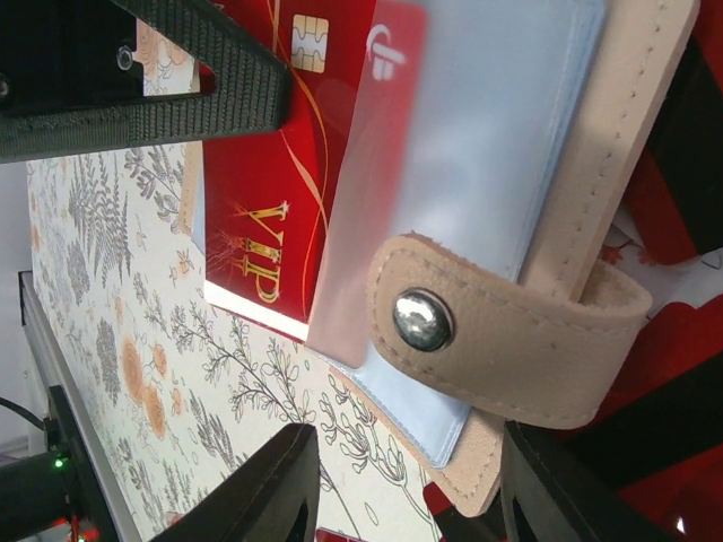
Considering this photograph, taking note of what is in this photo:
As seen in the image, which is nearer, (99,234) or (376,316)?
(376,316)

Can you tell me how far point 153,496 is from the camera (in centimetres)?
30.7

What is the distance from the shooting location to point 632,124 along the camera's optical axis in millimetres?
66

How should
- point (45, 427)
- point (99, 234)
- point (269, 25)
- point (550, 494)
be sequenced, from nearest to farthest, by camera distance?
point (550, 494) → point (269, 25) → point (99, 234) → point (45, 427)

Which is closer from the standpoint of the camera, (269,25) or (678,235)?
(678,235)

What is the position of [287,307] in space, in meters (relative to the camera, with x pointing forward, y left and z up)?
(0.134, 0.020, -0.010)

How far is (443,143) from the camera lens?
92mm

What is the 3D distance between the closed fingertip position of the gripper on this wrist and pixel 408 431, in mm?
16

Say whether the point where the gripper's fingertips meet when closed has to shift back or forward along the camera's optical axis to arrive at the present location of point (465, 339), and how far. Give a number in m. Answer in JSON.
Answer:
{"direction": "back", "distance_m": 0.026}

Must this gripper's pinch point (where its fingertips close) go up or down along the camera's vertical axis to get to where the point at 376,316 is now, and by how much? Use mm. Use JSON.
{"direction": "up", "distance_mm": 28}

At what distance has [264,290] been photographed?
13.6 cm

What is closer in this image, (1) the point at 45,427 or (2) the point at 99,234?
(2) the point at 99,234

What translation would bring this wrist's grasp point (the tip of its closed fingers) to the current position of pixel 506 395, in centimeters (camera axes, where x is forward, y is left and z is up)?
(-2.5, -1.0, 1.6)

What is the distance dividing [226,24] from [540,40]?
66 millimetres

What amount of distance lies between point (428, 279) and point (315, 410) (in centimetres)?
9.9

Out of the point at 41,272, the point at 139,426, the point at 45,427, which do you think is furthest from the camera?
the point at 41,272

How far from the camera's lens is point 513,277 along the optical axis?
0.269ft

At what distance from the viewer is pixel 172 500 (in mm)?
279

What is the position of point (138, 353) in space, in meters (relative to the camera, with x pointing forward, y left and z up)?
(0.298, 0.131, -0.049)

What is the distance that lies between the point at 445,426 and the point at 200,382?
0.155m

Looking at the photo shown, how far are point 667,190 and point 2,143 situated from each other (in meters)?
0.137

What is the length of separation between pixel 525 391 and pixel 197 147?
17.2cm

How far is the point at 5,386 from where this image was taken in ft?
2.301

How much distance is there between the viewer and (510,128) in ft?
0.264

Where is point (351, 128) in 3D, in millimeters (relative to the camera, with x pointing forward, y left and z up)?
(108, 2, 32)

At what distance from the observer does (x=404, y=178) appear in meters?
0.101

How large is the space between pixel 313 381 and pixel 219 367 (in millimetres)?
71
